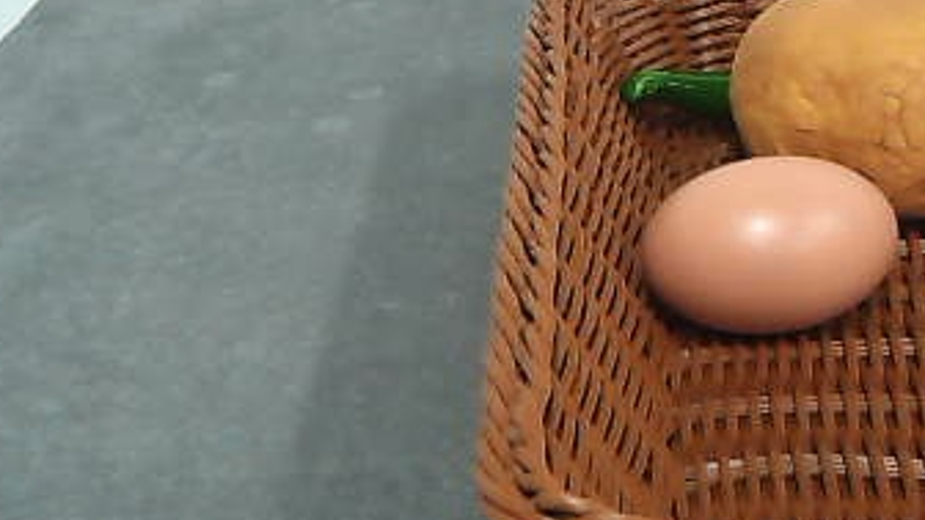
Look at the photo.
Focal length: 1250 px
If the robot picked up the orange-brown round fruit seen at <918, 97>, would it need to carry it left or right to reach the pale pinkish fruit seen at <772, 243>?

left

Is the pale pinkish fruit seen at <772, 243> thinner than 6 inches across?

yes

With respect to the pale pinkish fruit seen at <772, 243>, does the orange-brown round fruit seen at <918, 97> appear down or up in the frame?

up

